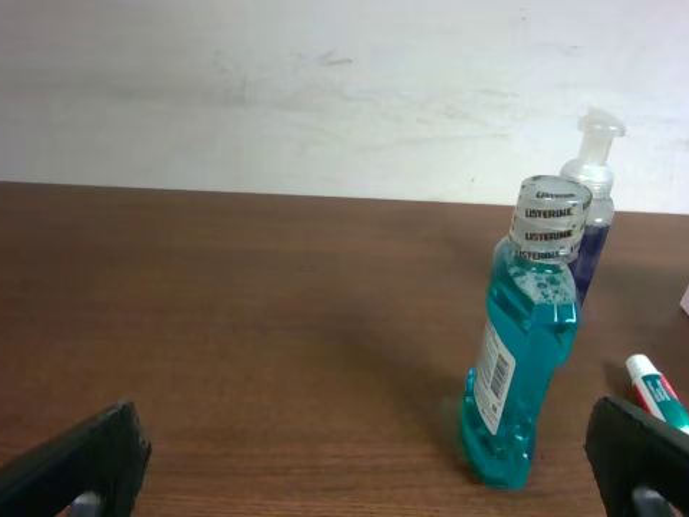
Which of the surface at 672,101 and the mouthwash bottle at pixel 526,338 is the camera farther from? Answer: the surface at 672,101
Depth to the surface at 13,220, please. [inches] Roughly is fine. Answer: 21 in, roughly.
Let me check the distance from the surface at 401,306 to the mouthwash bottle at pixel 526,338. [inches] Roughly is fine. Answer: Just about 8 in.
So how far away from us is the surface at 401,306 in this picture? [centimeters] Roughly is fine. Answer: Roughly 41 cm from the viewpoint.
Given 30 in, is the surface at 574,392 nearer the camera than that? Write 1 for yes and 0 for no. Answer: 1
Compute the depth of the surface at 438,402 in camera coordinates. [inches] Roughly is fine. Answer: Its depth is about 13 in.
